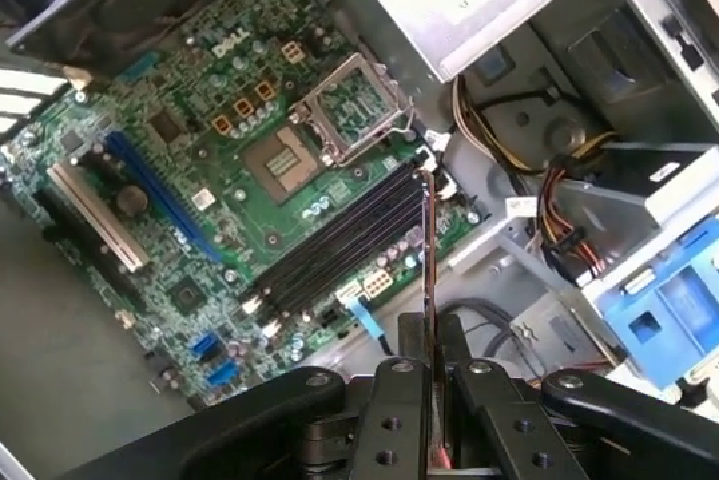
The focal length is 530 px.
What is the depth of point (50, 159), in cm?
35.3
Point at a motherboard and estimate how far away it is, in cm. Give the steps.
Pixel: (229, 187)
Edge pixels: (104, 301), (390, 78)
Apparent size = √((390 − 104)² + (301 − 78)²) = 363 px
Physical size ≈ 24.9 cm
Depth = focal length × physical size ÷ apparent size = 530 × 24.9 ÷ 363 = 36.4 cm
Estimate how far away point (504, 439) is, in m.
0.084
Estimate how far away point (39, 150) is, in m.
0.352
